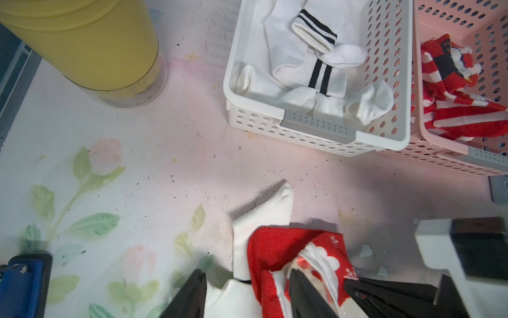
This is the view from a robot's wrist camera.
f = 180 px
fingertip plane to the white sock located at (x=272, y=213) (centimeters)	12.8
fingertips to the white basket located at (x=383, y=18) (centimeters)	37.8
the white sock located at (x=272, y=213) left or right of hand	right
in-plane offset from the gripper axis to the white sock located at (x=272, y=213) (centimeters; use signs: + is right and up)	(3.3, -7.0)
